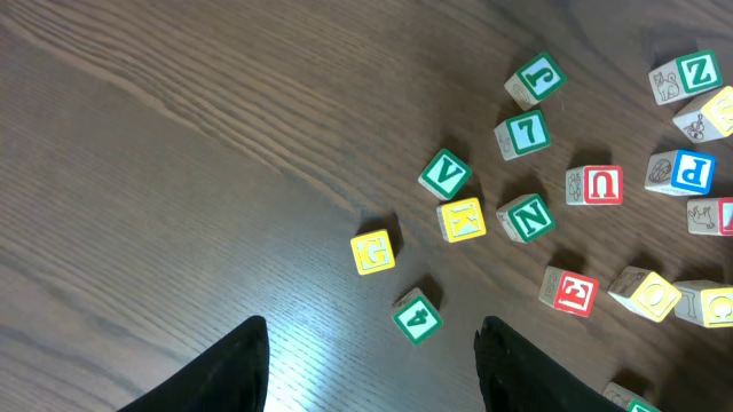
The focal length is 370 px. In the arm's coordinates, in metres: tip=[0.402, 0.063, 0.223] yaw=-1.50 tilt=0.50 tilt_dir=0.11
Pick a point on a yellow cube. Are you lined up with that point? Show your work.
Yellow cube: at (370, 245)
Where the gripper would land: (371, 259)
Offset right in the image ~ -0.001 m
Offset up in the image ~ 0.011 m
Image right, in the arm's axes = (cos(yaw), sin(yaw)) = (cos(-1.50), sin(-1.50)) = (0.071, -0.997)
Image up, in the arm's axes = (-sin(yaw), cos(yaw)) = (0.997, 0.071)
Move = offset right * image right + offset up * image up = -0.001 * (0.071, -0.997) + 0.011 * (0.997, 0.071) = (0.011, 0.002) m
Target = tip + move = (0.402, 0.063) + (0.011, 0.002) = (0.413, 0.065) m
Distance to move = sqrt(0.011**2 + 0.002**2) = 0.011 m
Lined up (within 0.02 m)? 0.011 < 0.02, so yes
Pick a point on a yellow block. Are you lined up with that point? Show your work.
Yellow block: at (655, 298)
Where the gripper would land: (371, 259)
Offset right in the image ~ 0.221 m
Offset up in the image ~ -0.027 m
Image right, in the arm's axes = (cos(yaw), sin(yaw)) = (cos(-1.50), sin(-1.50)) = (0.071, -0.997)
Image up, in the arm's axes = (-sin(yaw), cos(yaw)) = (0.997, 0.071)
Move = offset right * image right + offset up * image up = 0.221 * (0.071, -0.997) + (-0.027) * (0.997, 0.071) = (-0.011, -0.222) m
Target = tip + move = (0.402, 0.063) + (-0.011, -0.222) = (0.391, -0.159) m
Distance to move = sqrt((-0.011)**2 + (-0.222)**2) = 0.222 m
Lined up (within 0.02 m)? 0.222 >= 0.02, so no
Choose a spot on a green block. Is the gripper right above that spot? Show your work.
Green block: at (447, 173)
Where the gripper would land: (371, 259)
Offset right in the image ~ 0.058 m
Offset up in the image ~ 0.069 m
Image right, in the arm's axes = (cos(yaw), sin(yaw)) = (cos(-1.50), sin(-1.50)) = (0.071, -0.997)
Image up, in the arm's axes = (-sin(yaw), cos(yaw)) = (0.997, 0.071)
Move = offset right * image right + offset up * image up = 0.058 * (0.071, -0.997) + 0.069 * (0.997, 0.071) = (0.073, -0.053) m
Target = tip + move = (0.402, 0.063) + (0.073, -0.053) = (0.475, 0.010) m
Distance to move = sqrt(0.073**2 + (-0.053)**2) = 0.090 m
Lined up (within 0.02 m)? 0.090 >= 0.02, so no
